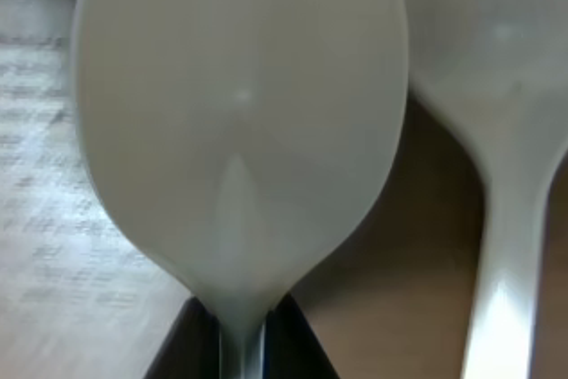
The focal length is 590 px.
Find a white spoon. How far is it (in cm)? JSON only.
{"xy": [243, 115], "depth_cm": 7.7}
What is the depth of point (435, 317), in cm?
10.1
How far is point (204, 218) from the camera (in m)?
0.084
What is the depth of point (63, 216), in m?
0.090
